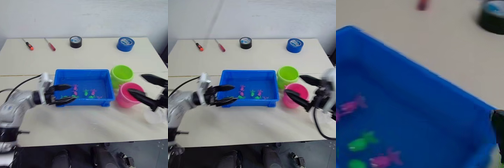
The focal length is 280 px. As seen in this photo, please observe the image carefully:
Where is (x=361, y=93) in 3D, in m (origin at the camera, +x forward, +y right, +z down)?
(0.402, -0.086, 0.014)

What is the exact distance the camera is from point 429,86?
0.369 m

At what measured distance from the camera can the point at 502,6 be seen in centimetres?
67.1

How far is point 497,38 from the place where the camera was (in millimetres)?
617

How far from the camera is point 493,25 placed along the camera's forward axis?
0.622m

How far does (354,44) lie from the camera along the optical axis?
1.383ft

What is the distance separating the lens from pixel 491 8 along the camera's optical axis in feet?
2.160

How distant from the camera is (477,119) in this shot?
0.337m

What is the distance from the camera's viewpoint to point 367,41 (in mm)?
410

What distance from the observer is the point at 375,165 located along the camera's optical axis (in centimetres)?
31.0
